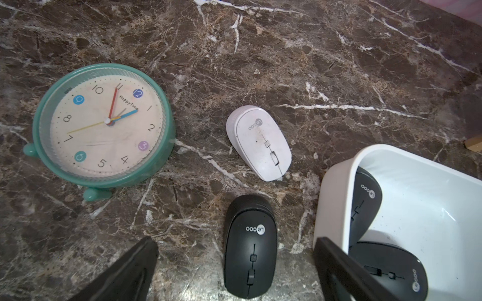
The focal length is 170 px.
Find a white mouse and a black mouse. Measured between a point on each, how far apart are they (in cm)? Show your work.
White mouse: at (256, 138), depth ≈ 20.0 cm
Black mouse: at (250, 224), depth ≈ 17.6 cm
Difference in the image plane ≈ 8.6 cm
Depth difference = 20.0 - 17.6 = 2.4 cm
Total distance = sqrt(difference in the image plane^2 + depth difference^2) = sqrt(8.6^2 + 2.4^2) = 8.9 cm
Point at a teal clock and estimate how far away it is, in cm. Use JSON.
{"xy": [104, 131], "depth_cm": 17.5}
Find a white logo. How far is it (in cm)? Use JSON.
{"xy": [370, 191], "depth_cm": 20.4}
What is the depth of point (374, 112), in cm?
27.6
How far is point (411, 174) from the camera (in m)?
0.216
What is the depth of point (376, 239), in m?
0.224
